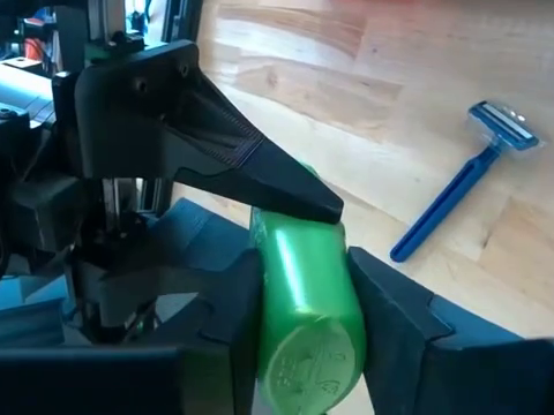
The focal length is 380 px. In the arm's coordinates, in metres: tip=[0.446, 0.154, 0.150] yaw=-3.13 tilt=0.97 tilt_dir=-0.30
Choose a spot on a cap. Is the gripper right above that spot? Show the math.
Cap: at (271, 293)
Going straight down, the gripper lands at: (532, 225)
Error right in the image: about 0.010 m (measured in the arm's xy plane; from this camera angle, the point appears left of the landing spot)
Error up in the image: about 0.001 m
Image right, in the arm's axes = (cos(yaw), sin(yaw)) = (cos(-3.13), sin(-3.13)) = (-1.000, -0.012)
Image up, in the arm's axes = (-sin(yaw), cos(yaw)) = (0.012, -1.000)
Move = error right * image right + error up * image up = 0.010 * (-1.000, -0.012) + 0.001 * (0.012, -1.000) = (-0.010, -0.001) m
New position = tip + move = (0.446, 0.154) + (-0.010, -0.001) = (0.436, 0.153) m
Distance to move = sqrt((-0.010)^2 + (-0.001)^2) = 0.010 m
Lined up (within 0.02 m)? 0.010 < 0.02, so yes
